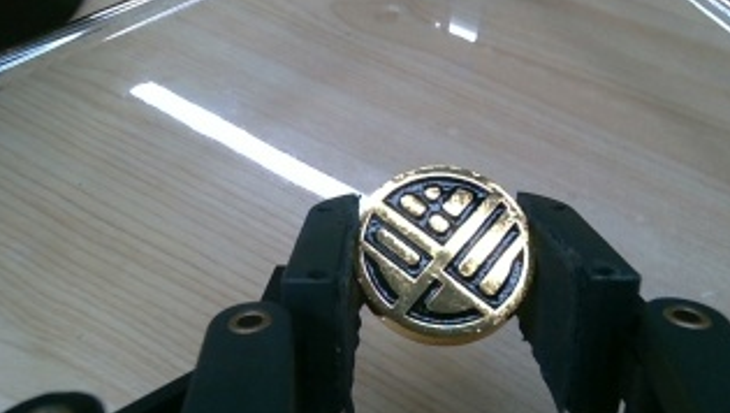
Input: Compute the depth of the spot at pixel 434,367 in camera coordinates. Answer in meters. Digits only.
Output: 0.135
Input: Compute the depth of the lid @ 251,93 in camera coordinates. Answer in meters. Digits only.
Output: 0.185
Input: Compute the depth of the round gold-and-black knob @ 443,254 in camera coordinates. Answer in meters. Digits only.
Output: 0.089
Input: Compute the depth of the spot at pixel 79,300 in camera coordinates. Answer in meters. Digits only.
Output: 0.155
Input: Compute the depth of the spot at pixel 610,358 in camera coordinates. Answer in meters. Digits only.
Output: 0.071
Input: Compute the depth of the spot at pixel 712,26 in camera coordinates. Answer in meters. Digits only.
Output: 0.179
